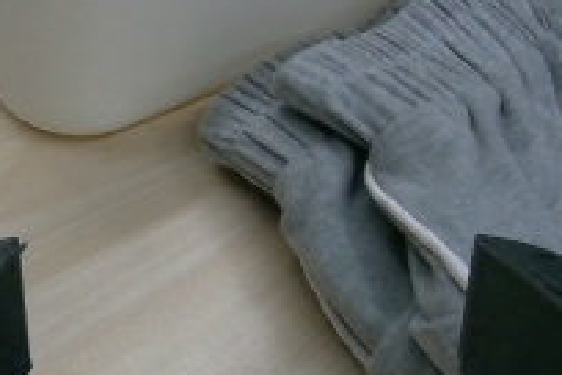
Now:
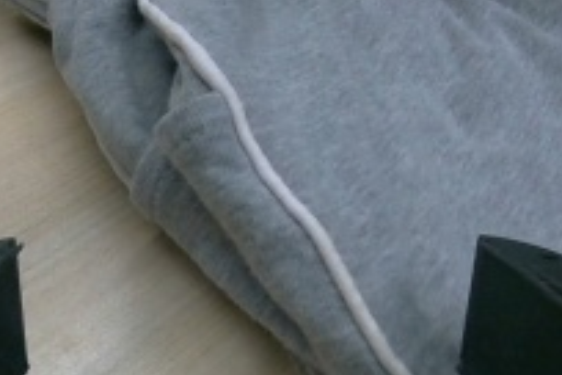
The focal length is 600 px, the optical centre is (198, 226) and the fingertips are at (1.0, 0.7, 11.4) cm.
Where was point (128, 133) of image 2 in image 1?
[366, 311]
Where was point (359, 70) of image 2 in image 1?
[545, 233]
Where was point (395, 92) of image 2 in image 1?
out of view
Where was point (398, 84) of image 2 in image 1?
out of view
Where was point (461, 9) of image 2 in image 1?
out of view
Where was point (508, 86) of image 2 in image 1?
out of view
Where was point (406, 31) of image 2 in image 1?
out of view
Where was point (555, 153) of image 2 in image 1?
out of view
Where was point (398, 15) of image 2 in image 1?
out of view
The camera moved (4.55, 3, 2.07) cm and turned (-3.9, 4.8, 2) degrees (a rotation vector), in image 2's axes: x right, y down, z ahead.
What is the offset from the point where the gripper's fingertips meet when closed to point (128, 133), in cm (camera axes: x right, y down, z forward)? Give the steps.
In image 1: (366, 311)
Lens distortion: small
Corrected for the turn = (366, 311) rotated by (3.9, -4.8, -2) degrees = (314, 264)
Shift in x = 314 - 128 = 186 px
Pixels from centre = 314 - 198 = 116 px
Depth = (focal length * move right - pixels from centre * move ahead) / shift = (600 * 4.55 - 116 * 2.07) / 186 = (2730 - 240.12) / 186 = 2489.88 / 186 = 13.4 cm
Right of the camera = (x - centre x) * depth / focal length = (128 - 198) * 13.4 / 600 = -1.6 cm
Down from the camera = (y - centre y) * depth / focal length = (133 - 226) * 13.4 / 600 = -2.1 cm
From the fingertips = (right, down, depth) - fingertips = (-1.6, -2.1, 13.4) - (1.0, 0.7, 11.4) = (-2.6, -2.8, 2.0) cm
Between the fingers? no
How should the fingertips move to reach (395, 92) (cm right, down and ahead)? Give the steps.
In image 1: out of view, so can't triangulate
Depth: about 16.7 cm
Right of the camera = (x - centre x) * depth / focal length = (395 - 198) * 16.7 / 600 = 5.5 cm
Down from the camera = (y - centre y) * depth / focal length = (92 - 226) * 16.7 / 600 = -3.7 cm
From the fingertips = (right, down, depth) - fingertips = (5.5, -3.7, 16.7) - (1.0, 0.7, 11.4) = (4.5, -4.4, 5.3) cm
Between the fingers? no
